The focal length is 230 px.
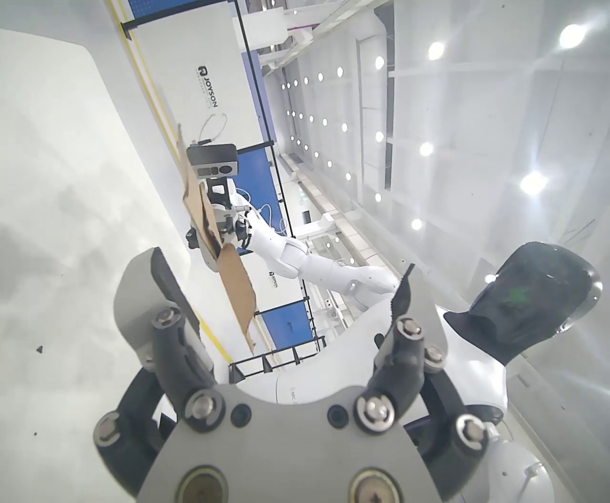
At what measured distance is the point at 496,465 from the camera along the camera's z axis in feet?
0.975

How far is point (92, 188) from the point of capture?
0.383 m

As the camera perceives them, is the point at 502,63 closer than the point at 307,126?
Yes

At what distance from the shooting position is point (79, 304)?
30.1 centimetres

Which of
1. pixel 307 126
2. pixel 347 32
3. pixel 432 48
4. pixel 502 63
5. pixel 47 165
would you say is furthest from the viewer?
pixel 307 126

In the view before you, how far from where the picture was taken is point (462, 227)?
3835 mm

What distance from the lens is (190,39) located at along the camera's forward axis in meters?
2.161

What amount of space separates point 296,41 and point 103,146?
242.72 inches

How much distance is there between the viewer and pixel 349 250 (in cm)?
626.6

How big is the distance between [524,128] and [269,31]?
4129mm

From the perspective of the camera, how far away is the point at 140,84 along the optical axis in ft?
7.086

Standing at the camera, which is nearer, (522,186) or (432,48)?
(522,186)

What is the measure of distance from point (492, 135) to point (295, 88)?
16.936ft

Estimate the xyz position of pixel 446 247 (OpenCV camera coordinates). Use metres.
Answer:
(2.944, -0.156, 4.240)

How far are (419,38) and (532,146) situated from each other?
96.76 inches

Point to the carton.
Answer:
[236, 282]

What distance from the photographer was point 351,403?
0.199ft

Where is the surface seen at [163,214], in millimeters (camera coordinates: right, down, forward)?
(-366, -119, 647)
